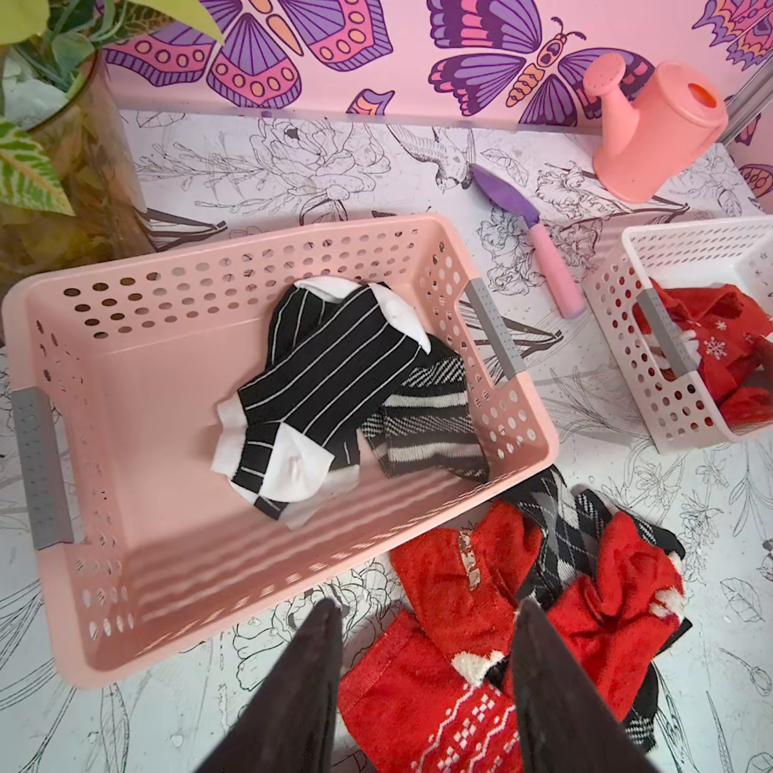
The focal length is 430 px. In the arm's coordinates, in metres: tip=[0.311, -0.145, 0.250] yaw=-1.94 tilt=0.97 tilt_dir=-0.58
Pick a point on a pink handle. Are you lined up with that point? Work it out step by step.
Pink handle: pixel (535, 233)
Going straight down, the gripper lands at: (330, 616)
Error right in the picture ≈ 0.182 m
Error up in the picture ≈ 0.345 m
Picture right, in the arm's axes = (cos(yaw), sin(yaw)) = (cos(-1.94), sin(-1.94)) = (-0.361, -0.933)
Picture up, in the arm's axes = (-sin(yaw), cos(yaw)) = (0.933, -0.361)
Move = error right × picture right + error up × picture up = 0.182 × (-0.361, -0.933) + 0.345 × (0.933, -0.361) = (0.256, -0.294) m
New position = tip + move = (0.311, -0.145) + (0.256, -0.294) = (0.567, -0.439) m
Distance to move = √(0.256² + (-0.294)²) = 0.390 m
Lined up (within 0.02 m)? 0.390 ≥ 0.02, so no
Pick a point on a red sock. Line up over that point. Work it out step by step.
Red sock: pixel (455, 581)
Going straight down, the gripper lands at: (330, 616)
Error right in the picture ≈ 0.073 m
Error up in the picture ≈ 0.019 m
Picture right, in the arm's axes = (cos(yaw), sin(yaw)) = (cos(-1.94), sin(-1.94)) = (-0.361, -0.933)
Picture up, in the arm's axes = (-sin(yaw), cos(yaw)) = (0.933, -0.361)
Move = error right × picture right + error up × picture up = 0.073 × (-0.361, -0.933) + 0.019 × (0.933, -0.361) = (-0.009, -0.075) m
New position = tip + move = (0.311, -0.145) + (-0.009, -0.075) = (0.302, -0.220) m
Distance to move = √((-0.009)² + (-0.075)²) = 0.076 m
Lined up already (within 0.02 m)? 0.076 ≥ 0.02, so no
